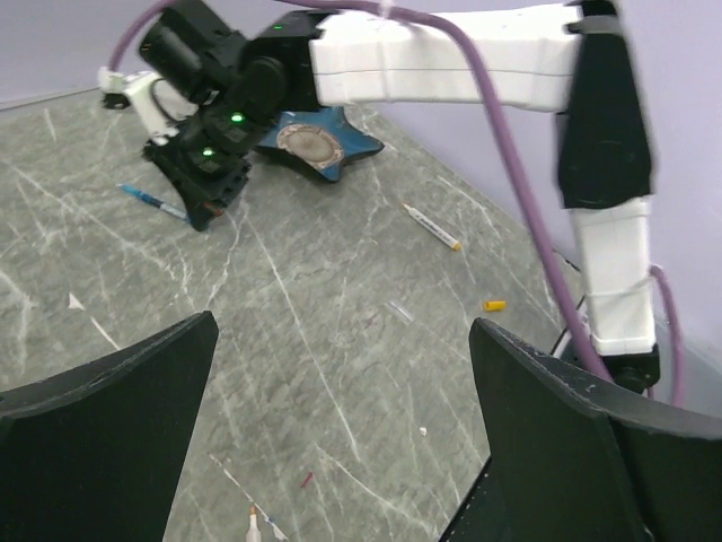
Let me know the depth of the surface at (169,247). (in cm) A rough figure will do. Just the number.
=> 51
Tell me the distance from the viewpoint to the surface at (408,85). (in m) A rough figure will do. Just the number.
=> 0.32
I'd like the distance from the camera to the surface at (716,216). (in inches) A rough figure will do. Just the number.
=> 25
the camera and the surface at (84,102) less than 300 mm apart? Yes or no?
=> no
